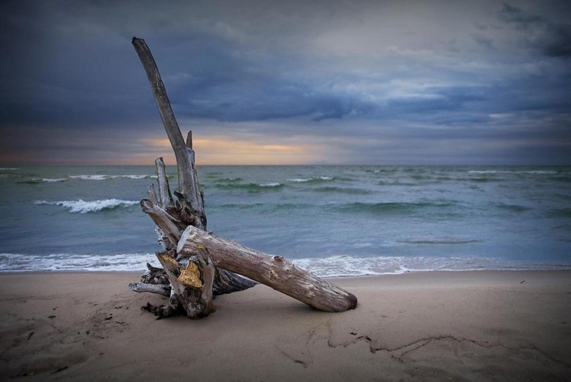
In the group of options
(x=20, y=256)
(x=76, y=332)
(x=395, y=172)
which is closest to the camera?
(x=76, y=332)

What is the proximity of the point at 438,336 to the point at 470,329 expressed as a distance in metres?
0.39

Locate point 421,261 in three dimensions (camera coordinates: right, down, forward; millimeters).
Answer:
(3028, 1570, 7492)

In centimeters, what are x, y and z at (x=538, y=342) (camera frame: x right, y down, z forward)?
(237, 142, 316)

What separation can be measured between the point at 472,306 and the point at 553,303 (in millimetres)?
984

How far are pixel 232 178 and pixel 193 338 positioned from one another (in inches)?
1516

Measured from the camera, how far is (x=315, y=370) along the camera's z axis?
2896 mm

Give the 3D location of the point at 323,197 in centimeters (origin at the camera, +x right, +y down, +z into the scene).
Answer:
(263, 43, 2342)

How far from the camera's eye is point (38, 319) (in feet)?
12.6

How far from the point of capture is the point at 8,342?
331cm

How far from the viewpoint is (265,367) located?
294 cm

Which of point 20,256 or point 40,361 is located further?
point 20,256

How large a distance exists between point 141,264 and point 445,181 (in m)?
34.6

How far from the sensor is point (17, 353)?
3109mm

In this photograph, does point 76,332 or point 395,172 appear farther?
point 395,172

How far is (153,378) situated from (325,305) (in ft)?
6.36

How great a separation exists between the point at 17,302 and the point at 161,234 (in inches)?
79.1

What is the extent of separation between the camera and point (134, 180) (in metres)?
38.1

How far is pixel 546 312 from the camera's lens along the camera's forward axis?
12.5ft

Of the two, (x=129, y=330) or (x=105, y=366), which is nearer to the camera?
(x=105, y=366)

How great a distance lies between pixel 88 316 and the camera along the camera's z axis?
392 centimetres

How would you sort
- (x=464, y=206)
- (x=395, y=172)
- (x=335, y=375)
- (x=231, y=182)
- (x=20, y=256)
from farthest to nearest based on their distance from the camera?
(x=395, y=172)
(x=231, y=182)
(x=464, y=206)
(x=20, y=256)
(x=335, y=375)

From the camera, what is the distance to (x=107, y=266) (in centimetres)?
703
